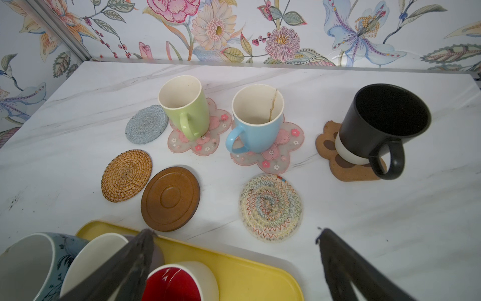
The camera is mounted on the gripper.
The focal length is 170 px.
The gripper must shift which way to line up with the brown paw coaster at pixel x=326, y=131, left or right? Right
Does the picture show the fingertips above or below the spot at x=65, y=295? Above
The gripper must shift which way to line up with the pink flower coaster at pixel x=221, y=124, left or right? Left
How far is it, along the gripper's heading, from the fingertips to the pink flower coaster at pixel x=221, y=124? 30.0 centimetres
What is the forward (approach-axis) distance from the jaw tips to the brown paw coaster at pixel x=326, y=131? 25.0 centimetres
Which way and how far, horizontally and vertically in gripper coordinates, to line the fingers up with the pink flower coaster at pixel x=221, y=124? 2.6 centimetres left and 5.3 centimetres down
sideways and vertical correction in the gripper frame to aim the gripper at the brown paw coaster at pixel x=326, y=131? 19.1 centimetres right and 4.7 centimetres down
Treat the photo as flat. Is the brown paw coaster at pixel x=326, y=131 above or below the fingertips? Above
